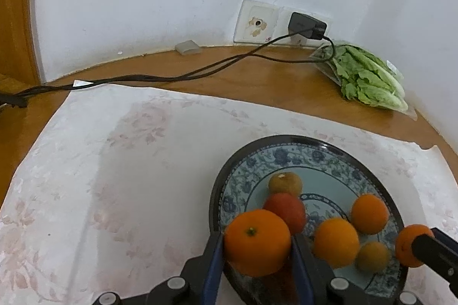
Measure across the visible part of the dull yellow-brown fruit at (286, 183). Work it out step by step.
Physical span ≈ 2.5 cm
Edges: (269, 181), (302, 185)
Apparent span = √((302 − 269)² + (185 − 181)²) = 33 px
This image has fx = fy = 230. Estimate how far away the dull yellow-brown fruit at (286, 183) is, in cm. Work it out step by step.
Depth = focal length × physical span ÷ apparent span = 230 × 2.5 ÷ 33 = 17.4 cm
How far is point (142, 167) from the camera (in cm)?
17.2
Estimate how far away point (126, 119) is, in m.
0.198
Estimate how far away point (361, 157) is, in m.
0.264
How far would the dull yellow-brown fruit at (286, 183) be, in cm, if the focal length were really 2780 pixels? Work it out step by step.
Depth = focal length × physical span ÷ apparent span = 2780 × 2.5 ÷ 33 = 210.6 cm
